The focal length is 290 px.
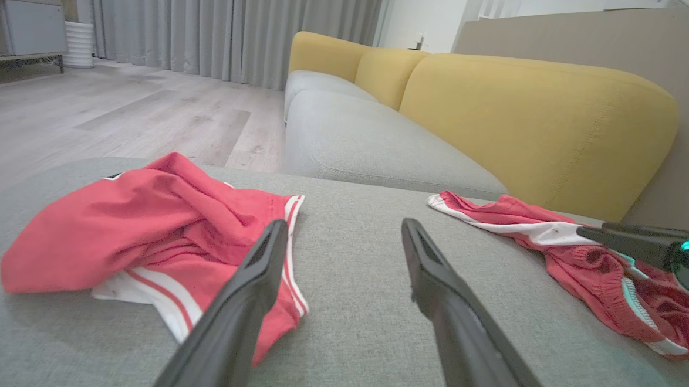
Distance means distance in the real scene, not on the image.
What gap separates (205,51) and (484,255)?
3.74 meters

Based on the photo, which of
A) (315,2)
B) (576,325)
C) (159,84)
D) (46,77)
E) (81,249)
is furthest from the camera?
(315,2)

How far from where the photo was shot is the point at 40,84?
180.7 centimetres

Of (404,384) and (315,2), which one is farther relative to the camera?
(315,2)

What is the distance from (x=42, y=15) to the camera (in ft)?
6.04

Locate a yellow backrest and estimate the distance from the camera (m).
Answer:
(526, 118), 0.793 m

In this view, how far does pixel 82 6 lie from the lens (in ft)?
8.90

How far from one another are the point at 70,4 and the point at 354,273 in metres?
3.47

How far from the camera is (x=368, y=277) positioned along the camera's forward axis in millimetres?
246

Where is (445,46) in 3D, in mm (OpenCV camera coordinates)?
(648, -949, 1863)

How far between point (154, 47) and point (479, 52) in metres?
3.29

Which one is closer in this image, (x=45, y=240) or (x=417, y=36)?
(x=45, y=240)

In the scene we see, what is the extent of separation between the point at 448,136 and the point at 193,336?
1195mm

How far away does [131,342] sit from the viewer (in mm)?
160

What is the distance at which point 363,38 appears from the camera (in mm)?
3458

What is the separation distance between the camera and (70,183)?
309 mm

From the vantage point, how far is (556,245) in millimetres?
300

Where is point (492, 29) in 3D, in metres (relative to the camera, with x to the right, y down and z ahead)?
(0.751, -0.834, 1.458)
